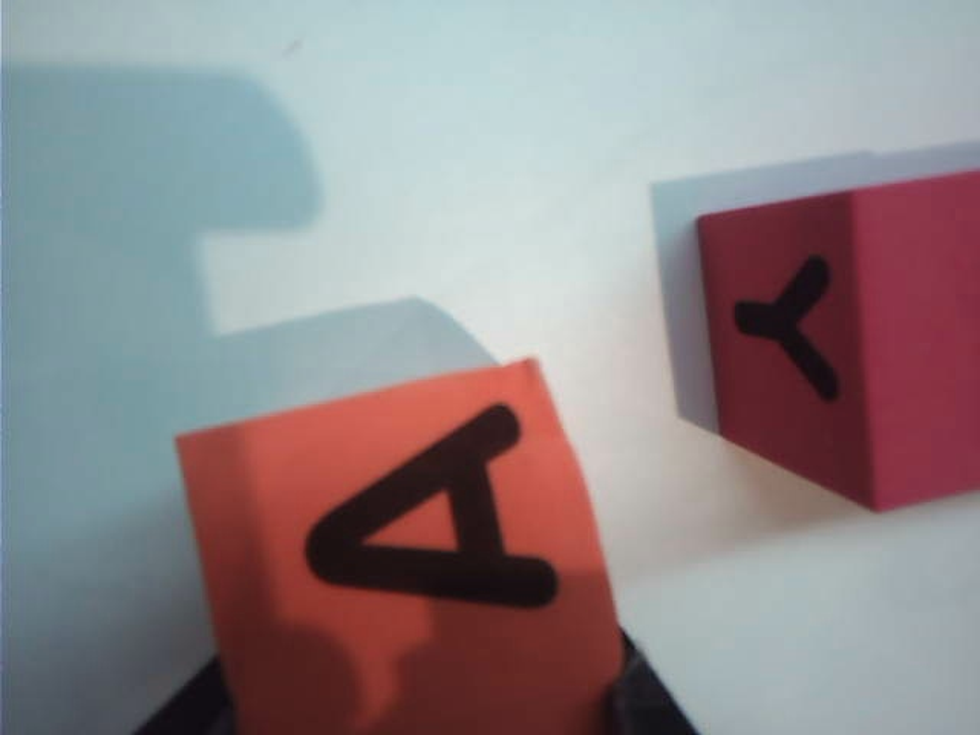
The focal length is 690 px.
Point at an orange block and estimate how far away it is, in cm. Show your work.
Pixel: (401, 565)
Edges: (213, 616), (597, 539)
Size in pixels = √((597 − 213)² + (616 − 539)²) = 392 px
Real size ≈ 4.8 cm
Distance from the camera = focal length × real size ÷ size in pixels = 690 × 4.8 ÷ 392 = 8.4 cm
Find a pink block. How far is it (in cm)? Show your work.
Pixel: (850, 345)
Edges: (836, 193), (871, 508)
Size in pixels = √((871 − 836)² + (508 − 193)²) = 317 px
Real size ≈ 4.9 cm
Distance from the camera = focal length × real size ÷ size in pixels = 690 × 4.9 ÷ 317 = 10.7 cm
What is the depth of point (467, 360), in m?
0.144
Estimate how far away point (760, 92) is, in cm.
14.7
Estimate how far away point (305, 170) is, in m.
0.135
